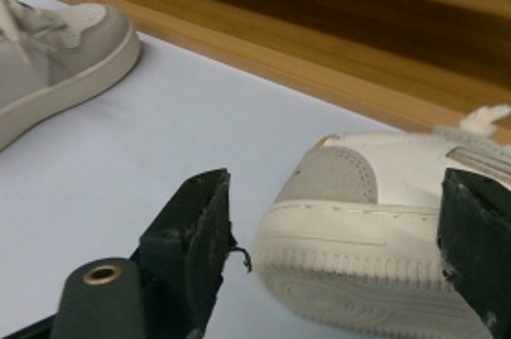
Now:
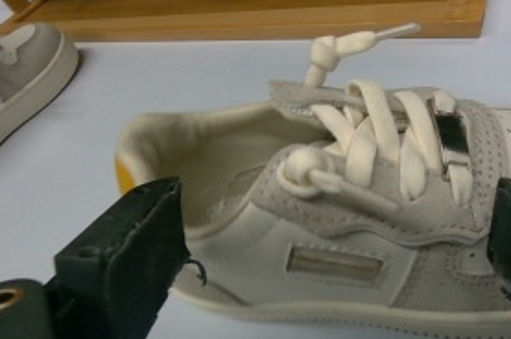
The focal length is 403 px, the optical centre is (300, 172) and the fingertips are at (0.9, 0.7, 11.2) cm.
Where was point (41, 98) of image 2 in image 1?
[89, 90]
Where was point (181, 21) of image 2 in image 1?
[264, 56]
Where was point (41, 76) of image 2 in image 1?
[97, 67]
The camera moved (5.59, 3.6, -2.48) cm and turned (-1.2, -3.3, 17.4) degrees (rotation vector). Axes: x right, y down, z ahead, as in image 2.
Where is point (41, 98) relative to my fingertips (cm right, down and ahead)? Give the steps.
Same point in image 1: (89, 90)
Lens distortion: small
Without the rotation = (89, 90) rotated by (1.2, 3.3, -17.4) degrees = (101, 146)
Parallax in x = 101 - 41 = 60 px
Pixels from centre = 101 - 300 = -199 px
Depth = (focal length × move right - pixels from centre × move ahead) / parallax = (403 × 5.59 - (-199) × (-2.48)) / 60 = (2252.77 - 493.52) / 60 = 1759.25 / 60 = 29.3 cm
Right of the camera ≈ -19.0 cm
Down from the camera ≈ -5.5 cm
From the fingertips = (right, down, depth) - fingertips = (-19.0, -5.5, 29.3) - (0.9, 0.7, 11.2) = (-19.9, -6.2, 18.1) cm
Is that point where the fingertips would close? no
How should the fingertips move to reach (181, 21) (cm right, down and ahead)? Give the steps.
Same point in image 1: (264, 56)
Lens distortion: small
Without the rotation = (264, 56) rotated by (1.2, 3.3, -17.4) degrees = (253, 60)
Parallax in x = 253 - 181 = 72 px
Pixels from centre = 253 - 300 = -47 px
Depth = (focal length × move right - pixels from centre × move ahead) / parallax = (403 × 5.59 - (-47) × (-2.48)) / 72 = (2252.77 - 116.56) / 72 = 2136.21 / 72 = 29.7 cm
Right of the camera = (x - centre x) × depth / focal length = (181 - 300) × 29.7 / 403 = -8.8 cm
Down from the camera = (y - centre y) × depth / focal length = (21 - 172) × 29.7 / 403 = -11.1 cm
From the fingertips = (right, down, depth) - fingertips = (-8.8, -11.1, 29.7) - (0.9, 0.7, 11.2) = (-9.7, -11.8, 18.5) cm
Is that point where the fingertips would close? no
